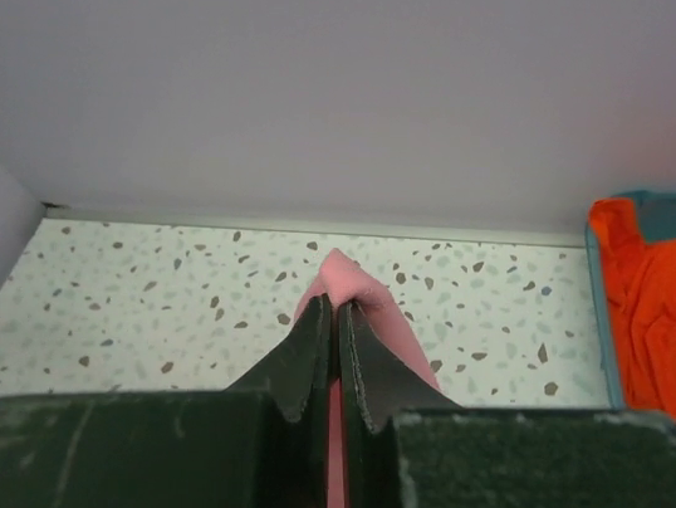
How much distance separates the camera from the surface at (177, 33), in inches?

In this image, the depth of the surface at (177, 33) is roughly 21.7 inches.

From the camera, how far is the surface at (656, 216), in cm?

The surface at (656, 216) is at a depth of 63.5 centimetres.

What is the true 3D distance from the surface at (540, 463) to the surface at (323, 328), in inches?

The actual distance between the surface at (540, 463) and the surface at (323, 328) is close to 3.3 inches.

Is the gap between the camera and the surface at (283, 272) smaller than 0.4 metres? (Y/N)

N

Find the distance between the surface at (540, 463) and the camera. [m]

Seen from the camera, the surface at (540, 463) lies at a depth of 0.031 metres.

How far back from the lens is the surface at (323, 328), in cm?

From the viewpoint of this photo, the surface at (323, 328) is 11.3 centimetres away.

